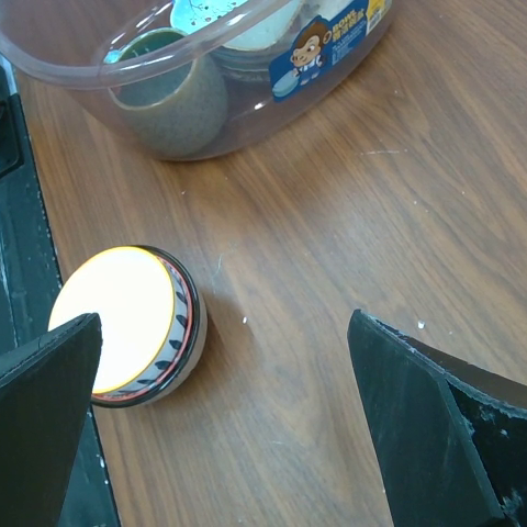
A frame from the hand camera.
To be level with the plastic bin at (192, 79), the gripper must still advance 9 inches.
With respect to the fingers, the plastic bin at (192, 79) is located on the left.
